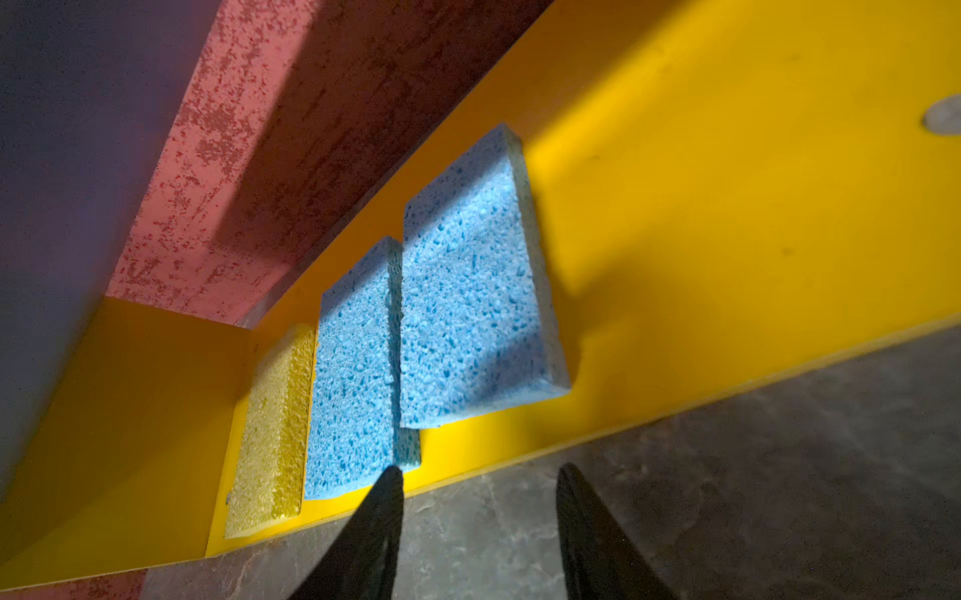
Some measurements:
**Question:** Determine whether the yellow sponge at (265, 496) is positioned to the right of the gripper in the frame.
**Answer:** nope

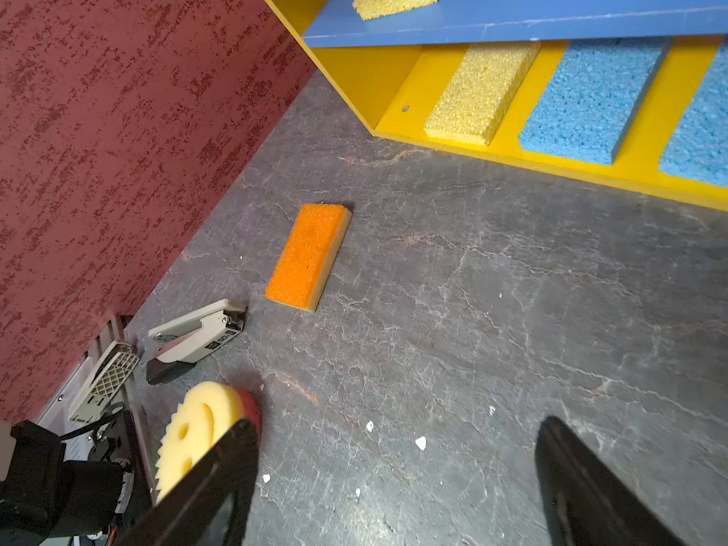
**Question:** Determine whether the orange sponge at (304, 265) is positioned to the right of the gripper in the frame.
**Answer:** nope

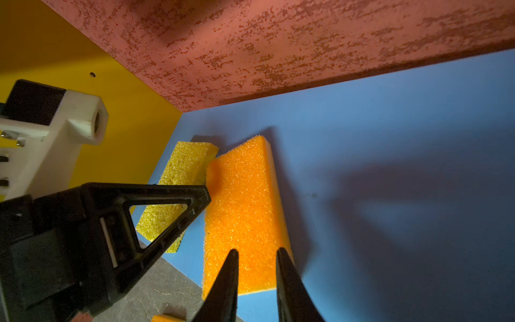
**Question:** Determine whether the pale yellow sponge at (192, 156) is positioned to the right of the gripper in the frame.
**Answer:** nope

